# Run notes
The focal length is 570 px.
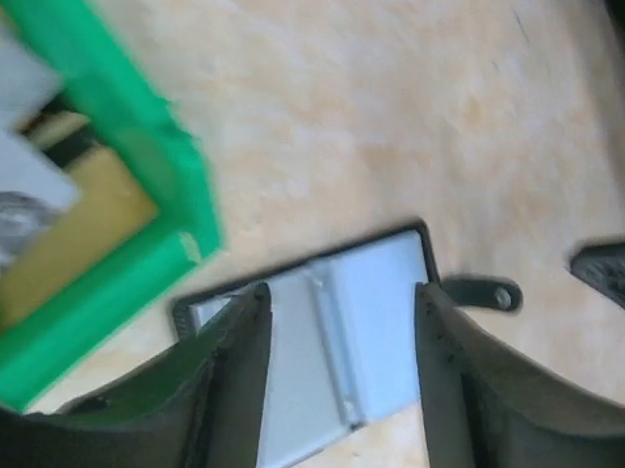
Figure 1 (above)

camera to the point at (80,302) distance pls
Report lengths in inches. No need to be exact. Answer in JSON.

{"answer_in": 9}

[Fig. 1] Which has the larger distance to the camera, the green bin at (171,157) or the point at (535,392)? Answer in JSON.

{"answer": "green bin at (171,157)"}

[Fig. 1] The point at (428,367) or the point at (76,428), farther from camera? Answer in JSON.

{"answer": "point at (428,367)"}

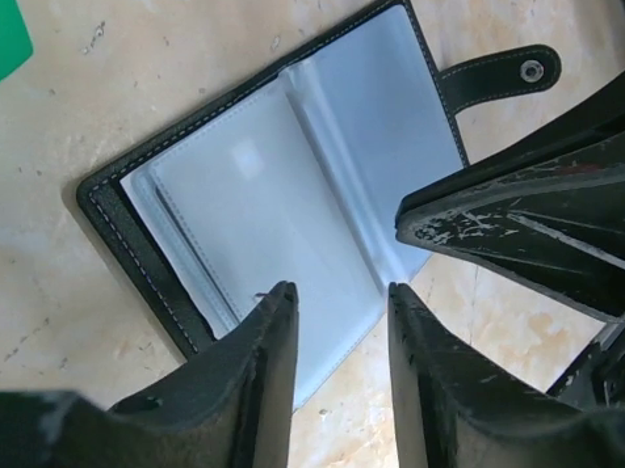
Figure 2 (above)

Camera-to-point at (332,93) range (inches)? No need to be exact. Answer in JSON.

{"answer_in": 8}

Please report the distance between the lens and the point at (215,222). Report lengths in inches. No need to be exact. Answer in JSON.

{"answer_in": 7}

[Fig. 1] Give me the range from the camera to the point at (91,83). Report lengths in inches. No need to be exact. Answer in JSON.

{"answer_in": 8}

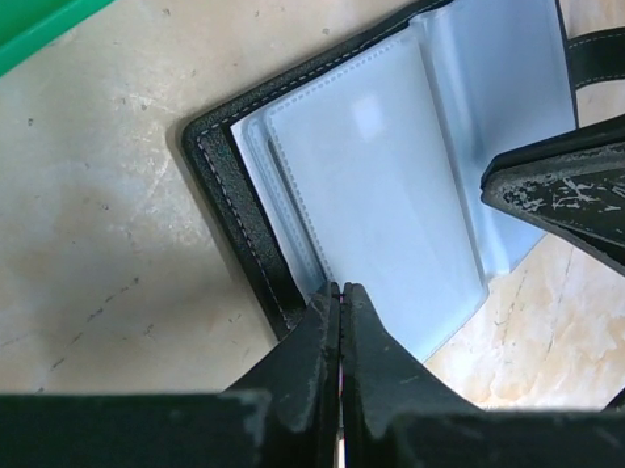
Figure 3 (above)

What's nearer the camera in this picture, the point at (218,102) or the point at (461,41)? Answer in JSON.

{"answer": "point at (218,102)"}

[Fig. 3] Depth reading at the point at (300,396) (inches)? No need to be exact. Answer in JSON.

{"answer_in": 3}

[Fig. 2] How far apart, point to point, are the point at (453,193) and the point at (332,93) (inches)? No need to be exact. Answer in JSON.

{"answer_in": 2}

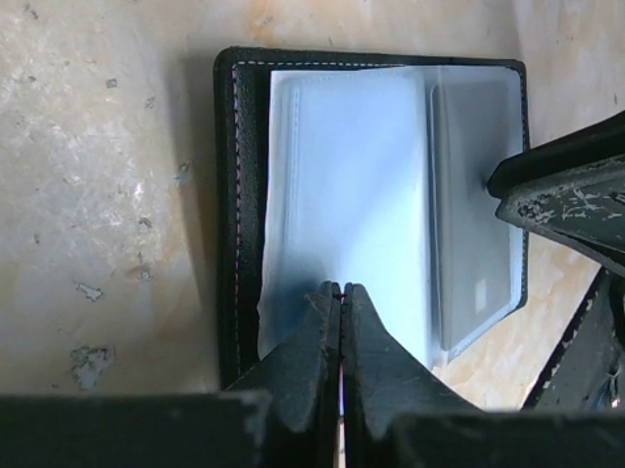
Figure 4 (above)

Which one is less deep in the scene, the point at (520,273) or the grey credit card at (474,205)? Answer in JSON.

{"answer": "grey credit card at (474,205)"}

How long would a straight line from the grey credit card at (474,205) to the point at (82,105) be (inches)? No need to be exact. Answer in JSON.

{"answer_in": 5}

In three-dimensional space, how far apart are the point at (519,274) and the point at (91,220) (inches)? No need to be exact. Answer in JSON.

{"answer_in": 7}

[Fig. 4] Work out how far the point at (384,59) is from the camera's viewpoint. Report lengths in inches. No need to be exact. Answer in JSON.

{"answer_in": 6}

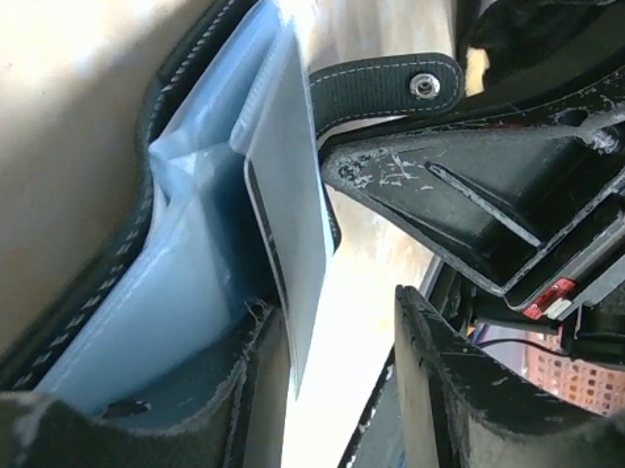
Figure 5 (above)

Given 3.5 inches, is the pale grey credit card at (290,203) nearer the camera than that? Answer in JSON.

{"answer": false}

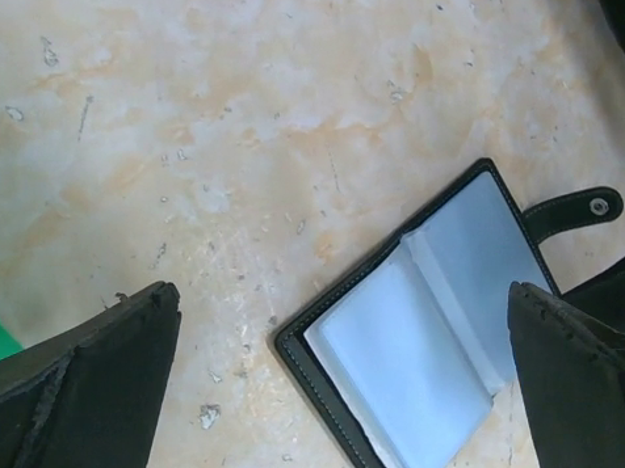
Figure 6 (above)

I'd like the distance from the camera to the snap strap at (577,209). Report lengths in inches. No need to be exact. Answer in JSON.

{"answer_in": 12}

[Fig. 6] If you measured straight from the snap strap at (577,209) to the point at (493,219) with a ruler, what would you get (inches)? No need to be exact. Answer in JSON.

{"answer_in": 2}

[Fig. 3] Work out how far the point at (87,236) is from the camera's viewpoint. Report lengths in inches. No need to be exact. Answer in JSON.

{"answer_in": 5}

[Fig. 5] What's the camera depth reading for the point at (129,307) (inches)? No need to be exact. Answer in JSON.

{"answer_in": 4}

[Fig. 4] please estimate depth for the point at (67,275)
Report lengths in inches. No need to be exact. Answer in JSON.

{"answer_in": 4}

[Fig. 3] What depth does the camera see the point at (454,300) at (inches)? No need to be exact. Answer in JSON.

{"answer_in": 7}

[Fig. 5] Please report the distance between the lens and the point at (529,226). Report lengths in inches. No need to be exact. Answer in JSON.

{"answer_in": 8}

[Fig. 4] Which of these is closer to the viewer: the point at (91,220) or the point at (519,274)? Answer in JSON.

{"answer": "point at (91,220)"}

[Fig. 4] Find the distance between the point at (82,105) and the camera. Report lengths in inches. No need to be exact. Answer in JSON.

{"answer_in": 4}

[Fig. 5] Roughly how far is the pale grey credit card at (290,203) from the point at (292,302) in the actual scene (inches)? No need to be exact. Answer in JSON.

{"answer_in": 1}

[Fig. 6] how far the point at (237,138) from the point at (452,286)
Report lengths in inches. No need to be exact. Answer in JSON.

{"answer_in": 5}

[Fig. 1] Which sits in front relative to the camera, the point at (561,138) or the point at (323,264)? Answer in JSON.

{"answer": "point at (323,264)"}

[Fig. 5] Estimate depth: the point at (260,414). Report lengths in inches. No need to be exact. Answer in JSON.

{"answer_in": 4}

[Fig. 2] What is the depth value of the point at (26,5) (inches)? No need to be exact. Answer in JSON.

{"answer_in": 6}

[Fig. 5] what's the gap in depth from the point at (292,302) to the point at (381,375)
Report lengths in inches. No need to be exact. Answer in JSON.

{"answer_in": 5}

